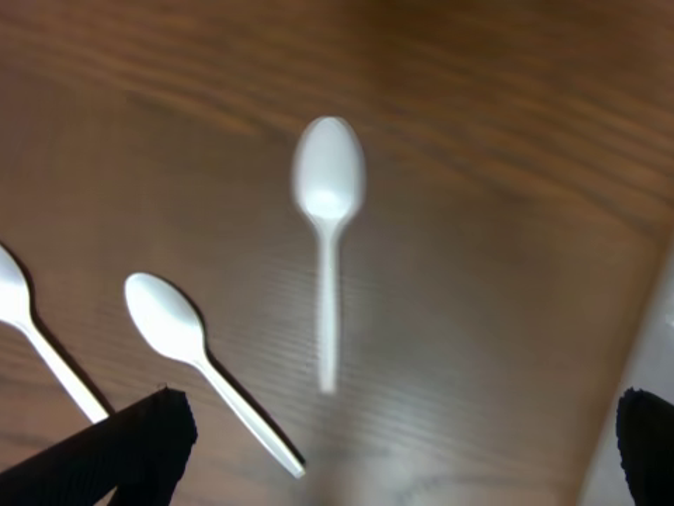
### State the distance between the gripper fingertips and the white utensil handle near (250, 419). (in millimeters) Digits only.
239

